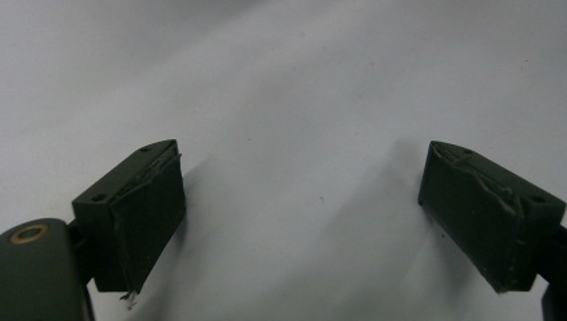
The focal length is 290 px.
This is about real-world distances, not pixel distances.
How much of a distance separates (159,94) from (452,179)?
111mm

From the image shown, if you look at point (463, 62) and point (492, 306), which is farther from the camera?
point (463, 62)

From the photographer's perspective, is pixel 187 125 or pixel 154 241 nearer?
pixel 154 241

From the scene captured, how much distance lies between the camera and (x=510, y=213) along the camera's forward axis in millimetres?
61

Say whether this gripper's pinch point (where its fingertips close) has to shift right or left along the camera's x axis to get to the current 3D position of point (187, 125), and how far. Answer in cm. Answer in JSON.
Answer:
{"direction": "left", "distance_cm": 4.8}

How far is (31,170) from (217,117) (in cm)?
7.0

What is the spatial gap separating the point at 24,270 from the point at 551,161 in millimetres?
161

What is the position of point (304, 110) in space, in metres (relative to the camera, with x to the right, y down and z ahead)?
(0.008, -0.020, 0.118)

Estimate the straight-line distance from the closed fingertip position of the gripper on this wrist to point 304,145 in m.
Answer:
0.008

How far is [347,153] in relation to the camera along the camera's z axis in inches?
4.34

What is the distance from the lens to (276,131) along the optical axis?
114 millimetres

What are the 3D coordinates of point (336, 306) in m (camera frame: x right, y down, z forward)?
(0.016, 0.045, 0.089)

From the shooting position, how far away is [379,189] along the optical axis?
0.104 metres

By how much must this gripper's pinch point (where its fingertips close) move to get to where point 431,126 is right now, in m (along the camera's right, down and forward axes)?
(0.049, -0.016, 0.004)

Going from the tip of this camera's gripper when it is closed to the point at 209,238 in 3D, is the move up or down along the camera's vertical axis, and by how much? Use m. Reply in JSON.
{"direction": "down", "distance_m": 0.024}

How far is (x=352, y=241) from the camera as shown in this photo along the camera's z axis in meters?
0.097

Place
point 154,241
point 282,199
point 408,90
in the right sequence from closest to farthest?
point 154,241 < point 282,199 < point 408,90

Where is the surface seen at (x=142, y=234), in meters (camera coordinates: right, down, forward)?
(-0.034, 0.018, 0.069)

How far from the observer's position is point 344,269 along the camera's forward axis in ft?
0.305

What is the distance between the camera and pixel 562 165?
4.32 inches

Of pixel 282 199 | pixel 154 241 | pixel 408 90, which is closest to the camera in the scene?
pixel 154 241

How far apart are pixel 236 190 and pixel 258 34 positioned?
3.02 inches

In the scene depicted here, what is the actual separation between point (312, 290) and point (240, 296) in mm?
22

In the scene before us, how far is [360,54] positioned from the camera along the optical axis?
13.1 cm

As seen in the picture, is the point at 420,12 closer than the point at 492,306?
No

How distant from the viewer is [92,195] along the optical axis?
0.060 m

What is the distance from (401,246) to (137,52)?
134 millimetres
